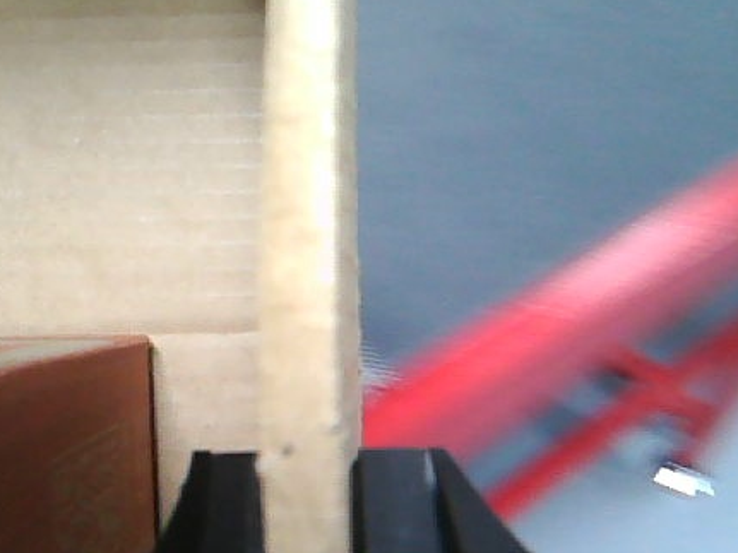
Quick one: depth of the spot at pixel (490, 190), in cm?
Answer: around 61 cm
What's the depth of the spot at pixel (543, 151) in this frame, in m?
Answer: around 0.63 m
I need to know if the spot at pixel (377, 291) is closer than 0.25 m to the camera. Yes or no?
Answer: no
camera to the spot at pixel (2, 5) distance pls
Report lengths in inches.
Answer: around 11 in
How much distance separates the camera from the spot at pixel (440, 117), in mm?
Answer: around 642 mm
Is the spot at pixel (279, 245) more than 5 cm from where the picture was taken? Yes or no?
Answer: yes
